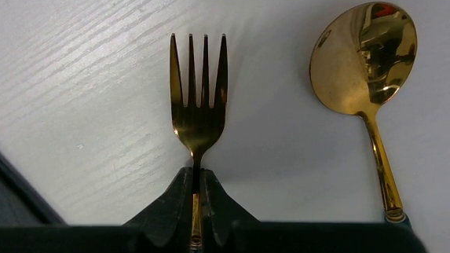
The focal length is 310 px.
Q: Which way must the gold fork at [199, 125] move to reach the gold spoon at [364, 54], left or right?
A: right
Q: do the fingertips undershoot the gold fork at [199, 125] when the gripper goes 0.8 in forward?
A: No.
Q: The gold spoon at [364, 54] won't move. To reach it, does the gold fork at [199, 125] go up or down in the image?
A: up
